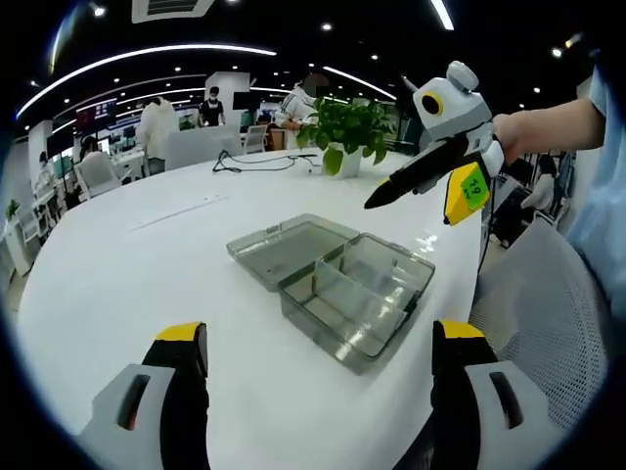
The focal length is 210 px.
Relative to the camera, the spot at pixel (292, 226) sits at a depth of 13.2 in.
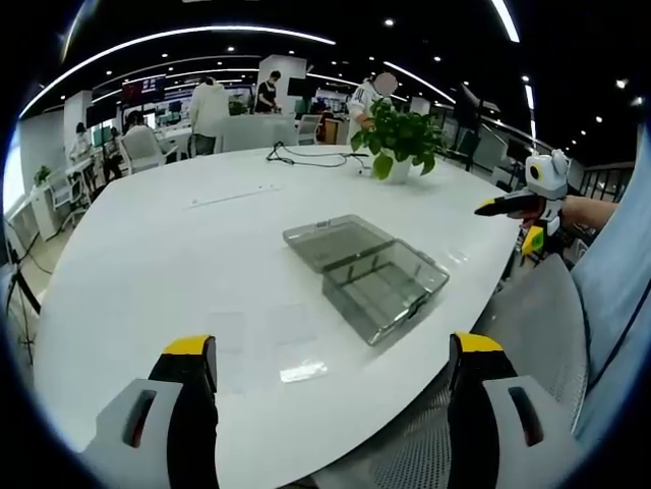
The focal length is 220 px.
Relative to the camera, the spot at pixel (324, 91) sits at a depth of 181.7 in.
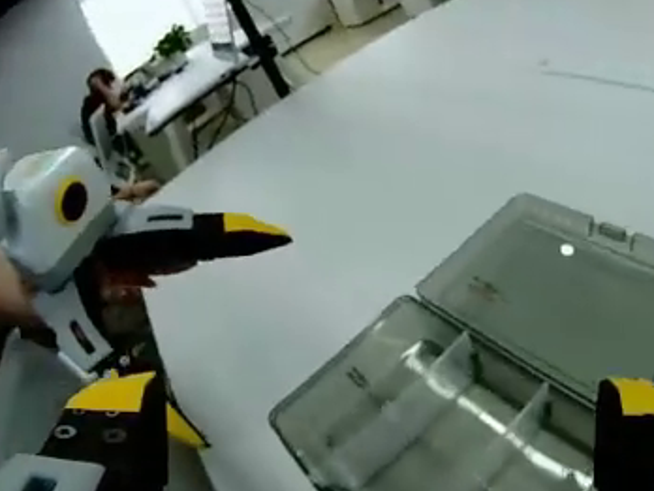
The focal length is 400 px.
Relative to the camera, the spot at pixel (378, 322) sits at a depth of 9.2 in.
